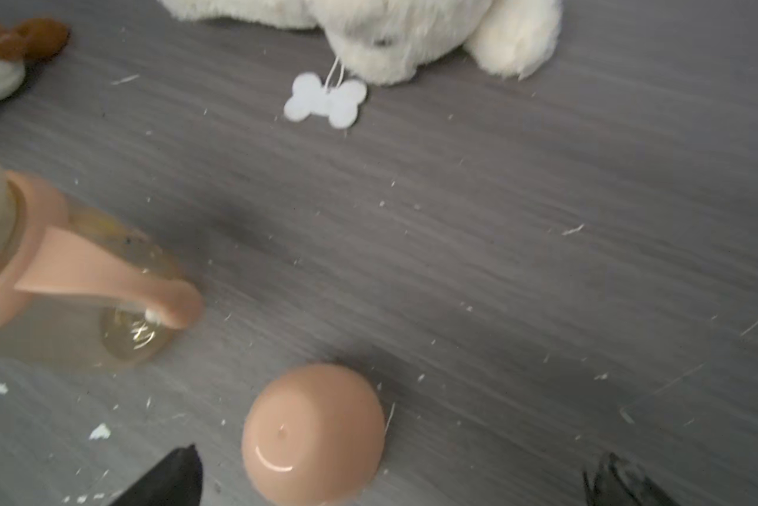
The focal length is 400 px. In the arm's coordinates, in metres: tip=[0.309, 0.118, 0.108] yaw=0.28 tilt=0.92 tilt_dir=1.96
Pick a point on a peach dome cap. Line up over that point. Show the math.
Peach dome cap: at (314, 438)
Where the gripper would land: (440, 458)
Error right in the image: about -0.045 m
Error up in the image: about 0.007 m
Image right, in the arm's axes = (cos(yaw), sin(yaw)) = (cos(0.28), sin(0.28)) = (0.961, 0.276)
Image up, in the arm's axes = (-sin(yaw), cos(yaw)) = (-0.276, 0.961)
Move = error right * image right + error up * image up = -0.045 * (0.961, 0.276) + 0.007 * (-0.276, 0.961) = (-0.045, -0.006) m
Goal = tip + move = (0.309, 0.118) + (-0.045, -0.006) = (0.264, 0.112) m
Length of the move = sqrt((-0.045)^2 + (-0.006)^2) = 0.045 m
Lined up before the move (within 0.02 m)? 0.045 >= 0.02, so no
